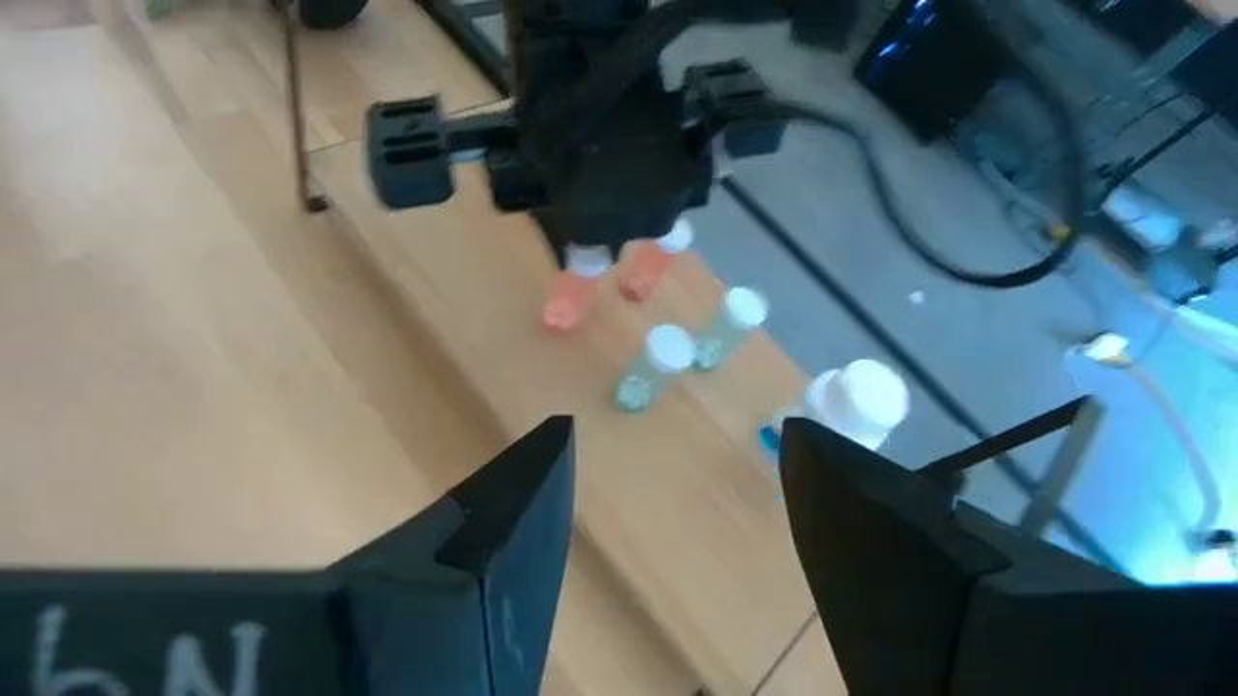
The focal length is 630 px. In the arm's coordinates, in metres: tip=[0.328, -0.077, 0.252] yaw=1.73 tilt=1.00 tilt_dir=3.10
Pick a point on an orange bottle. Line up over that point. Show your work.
Orange bottle: at (654, 260)
Spot straight below the gripper: (486, 666)
Offset right in the image ≈ 0.065 m
Offset up in the image ≈ 0.217 m
Image right, in the arm's axes = (cos(yaw), sin(yaw)) = (cos(1.73), sin(1.73)) = (-0.159, 0.987)
Image up, in the arm's axes = (-sin(yaw), cos(yaw)) = (-0.987, -0.159)
Move = offset right * image right + offset up * image up = 0.065 * (-0.159, 0.987) + 0.217 * (-0.987, -0.159) = (-0.225, 0.030) m
New position = tip + move = (0.328, -0.077) + (-0.225, 0.030) = (0.103, -0.047) m
Distance to move = sqrt((-0.225)^2 + 0.030^2) = 0.227 m
Already lined up (within 0.02 m)? 0.227 >= 0.02, so no
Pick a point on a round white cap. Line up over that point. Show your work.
Round white cap: at (745, 306)
Spot straight below the gripper: (486, 666)
Offset right in the image ≈ 0.114 m
Offset up in the image ≈ 0.178 m
Image right, in the arm's axes = (cos(yaw), sin(yaw)) = (cos(1.73), sin(1.73)) = (-0.159, 0.987)
Image up, in the arm's axes = (-sin(yaw), cos(yaw)) = (-0.987, -0.159)
Move = offset right * image right + offset up * image up = 0.114 * (-0.159, 0.987) + 0.178 * (-0.987, -0.159) = (-0.194, 0.084) m
New position = tip + move = (0.328, -0.077) + (-0.194, 0.084) = (0.134, 0.007) m
Distance to move = sqrt((-0.194)^2 + 0.084^2) = 0.211 m
Already lined up (within 0.02 m)? 0.211 >= 0.02, so no
